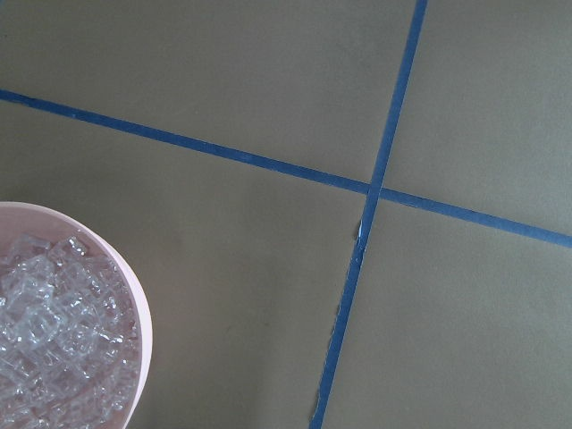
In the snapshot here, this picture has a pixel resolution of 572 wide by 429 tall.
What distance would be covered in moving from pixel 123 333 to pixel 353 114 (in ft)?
0.895

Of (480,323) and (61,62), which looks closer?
(480,323)

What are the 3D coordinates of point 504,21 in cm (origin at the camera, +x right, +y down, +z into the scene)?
(20.7, -18.2, 39.2)

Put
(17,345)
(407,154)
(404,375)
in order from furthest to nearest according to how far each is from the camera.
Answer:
1. (407,154)
2. (404,375)
3. (17,345)

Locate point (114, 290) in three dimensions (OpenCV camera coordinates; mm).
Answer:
(-136, 61, 327)

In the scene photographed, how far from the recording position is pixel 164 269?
37.0 cm

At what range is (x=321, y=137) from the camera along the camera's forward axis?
1.254 feet

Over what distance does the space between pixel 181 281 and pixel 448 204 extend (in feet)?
0.816

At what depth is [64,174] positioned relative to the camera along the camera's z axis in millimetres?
383

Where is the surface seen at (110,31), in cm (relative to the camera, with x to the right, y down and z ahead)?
(-17.1, -17.6, 40.0)

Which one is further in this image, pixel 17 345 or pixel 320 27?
pixel 320 27

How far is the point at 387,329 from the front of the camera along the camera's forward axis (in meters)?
0.360

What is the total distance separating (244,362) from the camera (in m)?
0.359

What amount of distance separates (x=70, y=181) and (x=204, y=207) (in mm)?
128

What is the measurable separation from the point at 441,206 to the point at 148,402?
1.016 feet

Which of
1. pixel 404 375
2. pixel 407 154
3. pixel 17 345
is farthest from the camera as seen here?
pixel 407 154

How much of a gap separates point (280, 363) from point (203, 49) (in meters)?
0.298

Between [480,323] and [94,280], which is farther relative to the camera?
[480,323]

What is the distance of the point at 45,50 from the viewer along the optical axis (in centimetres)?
39.9

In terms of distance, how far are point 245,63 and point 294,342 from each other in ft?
0.859

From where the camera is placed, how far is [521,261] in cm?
36.5

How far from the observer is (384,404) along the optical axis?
35.2 cm

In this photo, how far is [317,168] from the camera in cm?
37.9
